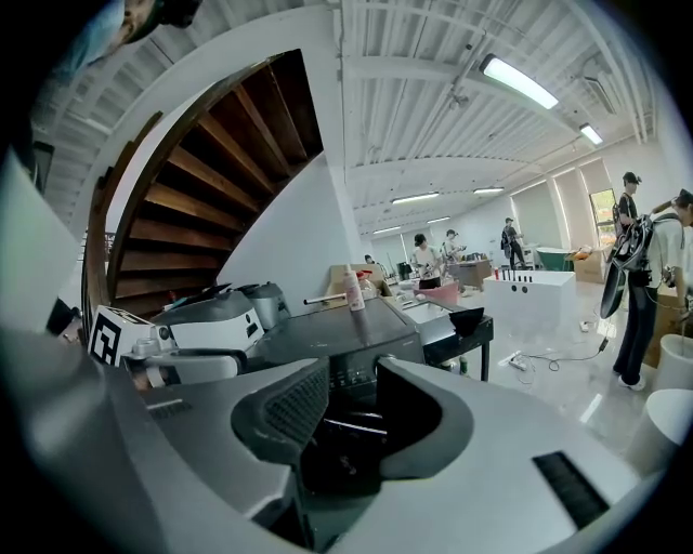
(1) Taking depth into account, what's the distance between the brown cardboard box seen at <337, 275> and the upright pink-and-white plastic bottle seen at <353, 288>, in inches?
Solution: 39.4 in
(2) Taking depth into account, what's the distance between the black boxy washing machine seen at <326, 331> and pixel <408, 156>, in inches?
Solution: 116.9 in
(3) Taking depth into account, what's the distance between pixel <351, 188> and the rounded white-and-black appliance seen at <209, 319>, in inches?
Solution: 126.0 in
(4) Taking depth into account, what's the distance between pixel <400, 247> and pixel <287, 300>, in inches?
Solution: 164.6 in
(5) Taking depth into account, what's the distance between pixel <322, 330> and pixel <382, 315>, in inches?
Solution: 9.2 in
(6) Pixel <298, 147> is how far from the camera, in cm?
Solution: 141.4 cm
